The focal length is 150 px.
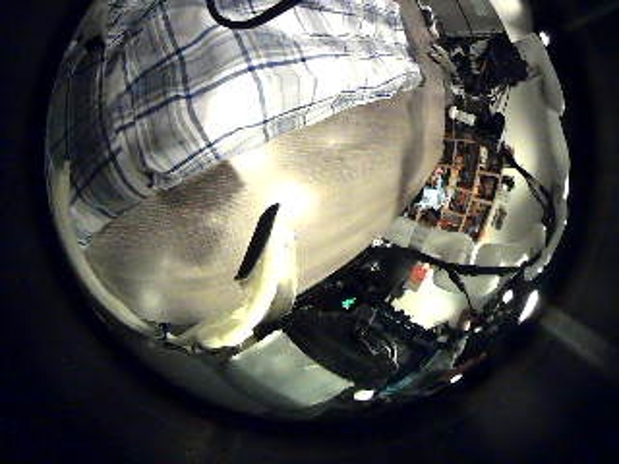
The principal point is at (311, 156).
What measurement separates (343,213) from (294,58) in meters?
0.178

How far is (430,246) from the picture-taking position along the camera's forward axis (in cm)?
28.9

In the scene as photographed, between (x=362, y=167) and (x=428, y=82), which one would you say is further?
(x=428, y=82)

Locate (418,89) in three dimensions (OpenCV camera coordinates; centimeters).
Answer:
(27.6, -17.2, 30.3)

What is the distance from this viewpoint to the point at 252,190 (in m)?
0.112

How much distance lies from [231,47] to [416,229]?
539 mm

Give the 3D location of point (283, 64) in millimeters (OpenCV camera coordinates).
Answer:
(-17, -54, 76)

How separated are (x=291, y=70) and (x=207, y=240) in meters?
0.141

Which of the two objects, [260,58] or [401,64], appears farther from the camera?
[401,64]

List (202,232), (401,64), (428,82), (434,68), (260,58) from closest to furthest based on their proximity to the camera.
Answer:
(260,58), (202,232), (401,64), (428,82), (434,68)

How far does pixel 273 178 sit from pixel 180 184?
2.87 inches

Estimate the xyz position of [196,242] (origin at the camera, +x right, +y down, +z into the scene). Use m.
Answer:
(-0.093, 0.070, 0.087)

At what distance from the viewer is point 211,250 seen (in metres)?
0.094

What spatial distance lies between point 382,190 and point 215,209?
24.2cm

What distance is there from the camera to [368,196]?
0.697ft

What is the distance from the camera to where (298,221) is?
14.3cm

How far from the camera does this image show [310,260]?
0.163m

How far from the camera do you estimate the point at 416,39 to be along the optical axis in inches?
11.88

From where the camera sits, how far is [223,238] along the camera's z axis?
10.0 cm

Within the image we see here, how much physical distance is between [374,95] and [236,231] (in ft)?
0.631

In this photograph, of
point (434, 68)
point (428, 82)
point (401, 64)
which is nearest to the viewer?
point (401, 64)

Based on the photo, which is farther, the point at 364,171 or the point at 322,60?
the point at 364,171

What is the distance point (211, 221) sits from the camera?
94 millimetres
